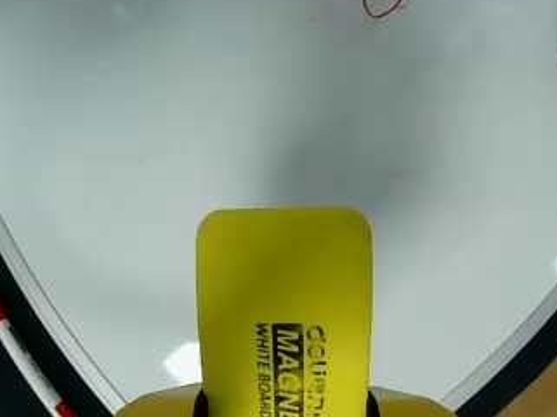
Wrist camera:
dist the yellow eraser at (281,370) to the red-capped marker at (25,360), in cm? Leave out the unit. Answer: 24.8
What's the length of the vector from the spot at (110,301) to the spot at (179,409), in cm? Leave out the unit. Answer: 16.7
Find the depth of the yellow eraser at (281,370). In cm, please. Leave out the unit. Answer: 8.4
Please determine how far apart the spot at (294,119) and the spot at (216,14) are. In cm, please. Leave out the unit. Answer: 9.7
